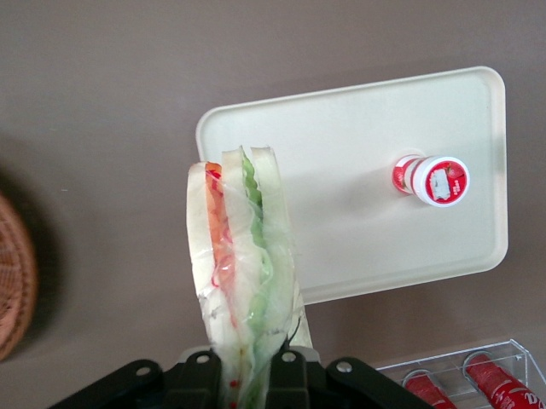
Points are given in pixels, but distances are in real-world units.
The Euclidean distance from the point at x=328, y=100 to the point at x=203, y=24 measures 17 cm.
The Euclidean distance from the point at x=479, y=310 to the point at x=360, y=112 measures 33 cm.
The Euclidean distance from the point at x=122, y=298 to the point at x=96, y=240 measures 8 cm.
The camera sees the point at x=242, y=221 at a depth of 15 cm.
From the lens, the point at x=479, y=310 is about 47 cm away.
